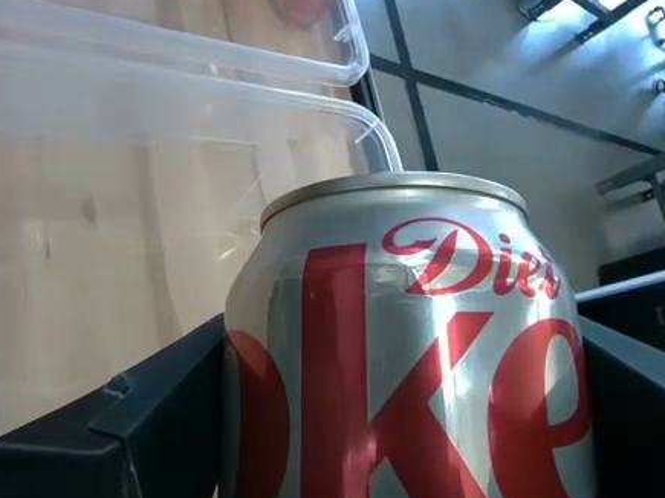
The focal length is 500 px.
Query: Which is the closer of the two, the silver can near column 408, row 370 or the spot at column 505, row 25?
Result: The silver can near column 408, row 370 sits closer.
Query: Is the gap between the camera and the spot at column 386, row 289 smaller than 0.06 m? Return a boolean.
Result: False
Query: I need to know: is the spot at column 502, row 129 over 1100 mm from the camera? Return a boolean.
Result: True
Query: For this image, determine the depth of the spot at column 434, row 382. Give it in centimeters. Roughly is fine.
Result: It's roughly 7 cm from the lens.
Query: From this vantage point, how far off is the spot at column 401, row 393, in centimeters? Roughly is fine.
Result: Roughly 7 cm.
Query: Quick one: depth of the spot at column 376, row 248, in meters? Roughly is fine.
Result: Somewhere near 0.08 m.
